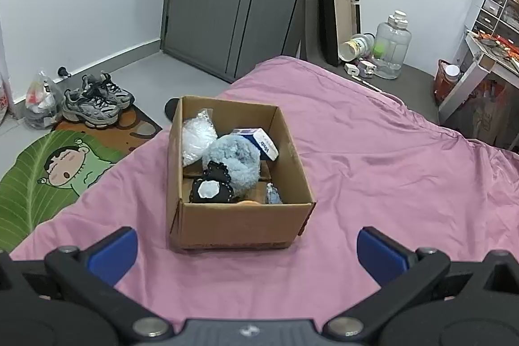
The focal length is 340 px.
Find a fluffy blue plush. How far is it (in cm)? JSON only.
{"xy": [233, 151], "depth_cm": 47.0}
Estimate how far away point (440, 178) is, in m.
0.610
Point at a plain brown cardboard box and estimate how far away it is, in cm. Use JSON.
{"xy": [193, 224], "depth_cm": 37.2}
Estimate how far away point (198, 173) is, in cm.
50.3
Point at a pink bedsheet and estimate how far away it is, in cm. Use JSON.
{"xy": [382, 168], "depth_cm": 60.3}
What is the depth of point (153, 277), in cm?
37.4
